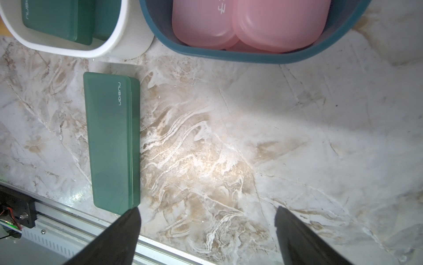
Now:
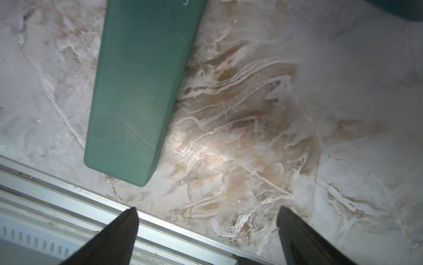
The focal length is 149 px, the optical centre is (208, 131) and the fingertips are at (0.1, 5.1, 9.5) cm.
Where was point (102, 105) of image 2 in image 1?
[96, 167]
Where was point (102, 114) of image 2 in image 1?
[97, 172]
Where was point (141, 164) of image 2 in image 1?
[123, 201]
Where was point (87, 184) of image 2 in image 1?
[104, 217]
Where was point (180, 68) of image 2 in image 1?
[129, 134]
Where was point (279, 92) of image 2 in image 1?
[203, 133]
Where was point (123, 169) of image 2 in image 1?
[114, 205]
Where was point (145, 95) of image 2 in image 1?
[116, 155]
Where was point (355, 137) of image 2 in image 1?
[278, 155]
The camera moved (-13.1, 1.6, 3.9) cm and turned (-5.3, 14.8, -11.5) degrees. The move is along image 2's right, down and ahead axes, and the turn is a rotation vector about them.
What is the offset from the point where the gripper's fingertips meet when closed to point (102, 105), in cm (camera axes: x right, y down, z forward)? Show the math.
Same point in image 1: (96, 167)
Lens distortion: small
Without the rotation = (96, 167) rotated by (5.3, -14.8, 11.5) degrees = (16, 127)
Shift in x = 16 - 102 = -86 px
Pixels from centre = 16 - 208 = -192 px
Depth = (focal length * move right - pixels from centre * move ahead) / shift = (149 * (-13.1) - (-192) * 3.9) / (-86) = (-1951.9 - (-748.8)) / (-86) = -1203.1 / (-86) = 14.0 cm
Right of the camera = (x - centre x) * depth / focal length = (102 - 208) * 14.0 / 149 = -10.0 cm
Down from the camera = (y - centre y) * depth / focal length = (105 - 131) * 14.0 / 149 = -2.4 cm
From the fingertips = (right, down, depth) - fingertips = (-10.0, -2.4, 14.0) - (0.1, 5.1, 9.5) = (-10.1, -7.5, 4.5) cm
Between the fingers? no
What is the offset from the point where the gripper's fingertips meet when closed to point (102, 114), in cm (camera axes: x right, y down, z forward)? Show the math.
Same point in image 1: (97, 172)
Lens distortion: small
Without the rotation = (97, 172) rotated by (5.3, -14.8, 11.5) degrees = (17, 134)
Shift in x = 17 - 102 = -85 px
Pixels from centre = 17 - 208 = -191 px
Depth = (focal length * move right - pixels from centre * move ahead) / shift = (149 * (-13.1) - (-191) * 3.9) / (-85) = (-1951.9 - (-744.9)) / (-85) = -1207 / (-85) = 14.2 cm
Right of the camera = (x - centre x) * depth / focal length = (102 - 208) * 14.2 / 149 = -10.1 cm
Down from the camera = (y - centre y) * depth / focal length = (114 - 131) * 14.2 / 149 = -1.6 cm
From the fingertips = (right, down, depth) - fingertips = (-10.1, -1.6, 14.2) - (0.1, 5.1, 9.5) = (-10.2, -6.7, 4.7) cm
Between the fingers? no
